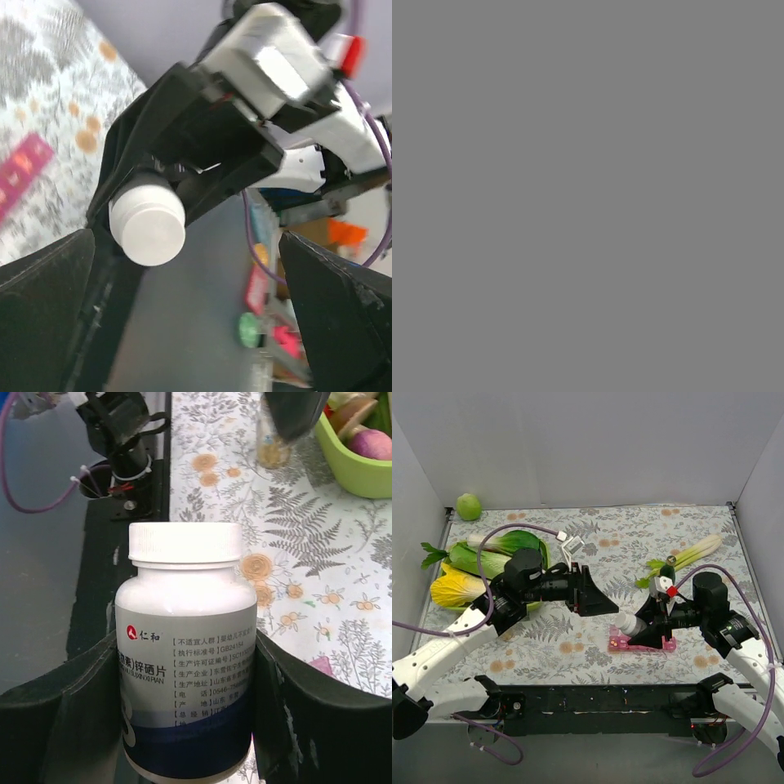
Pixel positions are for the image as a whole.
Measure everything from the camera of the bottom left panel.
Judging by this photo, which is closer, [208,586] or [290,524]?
[208,586]

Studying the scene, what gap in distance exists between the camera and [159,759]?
105 millimetres

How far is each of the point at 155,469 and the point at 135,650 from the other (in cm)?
47.8

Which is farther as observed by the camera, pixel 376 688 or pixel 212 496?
pixel 212 496

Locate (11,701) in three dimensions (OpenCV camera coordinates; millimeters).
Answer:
(-36, 22, 61)

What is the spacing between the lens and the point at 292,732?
0.078 metres

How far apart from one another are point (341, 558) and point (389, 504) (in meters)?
0.107

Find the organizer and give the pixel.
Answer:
(323, 664)

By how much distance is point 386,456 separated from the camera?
14.43 inches

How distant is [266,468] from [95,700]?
467 millimetres

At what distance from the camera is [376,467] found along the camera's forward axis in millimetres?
354

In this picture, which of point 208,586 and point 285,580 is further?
point 285,580

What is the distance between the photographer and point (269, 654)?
0.350 feet

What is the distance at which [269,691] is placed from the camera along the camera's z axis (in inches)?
3.96

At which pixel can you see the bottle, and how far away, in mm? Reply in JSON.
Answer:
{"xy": [186, 637], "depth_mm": 94}

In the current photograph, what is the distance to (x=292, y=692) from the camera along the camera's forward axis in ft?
0.260

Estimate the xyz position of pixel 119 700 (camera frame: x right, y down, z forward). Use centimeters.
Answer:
(-2.8, 4.1, 11.7)

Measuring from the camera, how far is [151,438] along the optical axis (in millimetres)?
563
